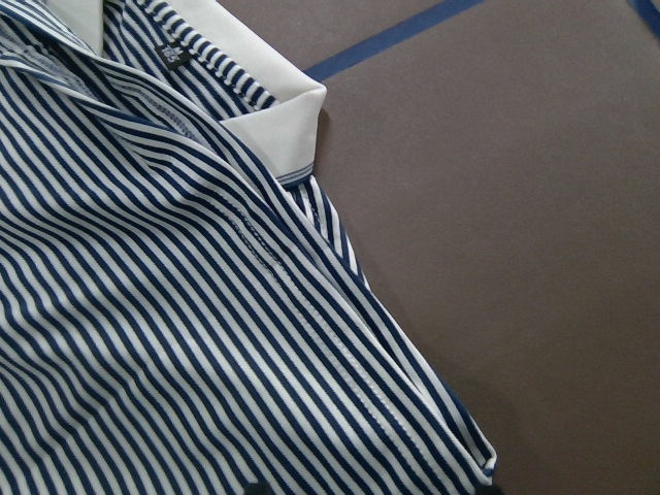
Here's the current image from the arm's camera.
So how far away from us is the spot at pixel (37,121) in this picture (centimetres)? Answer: 23.0
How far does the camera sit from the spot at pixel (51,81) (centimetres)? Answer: 22.1
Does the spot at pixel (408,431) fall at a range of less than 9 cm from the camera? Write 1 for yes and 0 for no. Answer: 0
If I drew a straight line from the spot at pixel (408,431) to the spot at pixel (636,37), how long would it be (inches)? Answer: 8.5
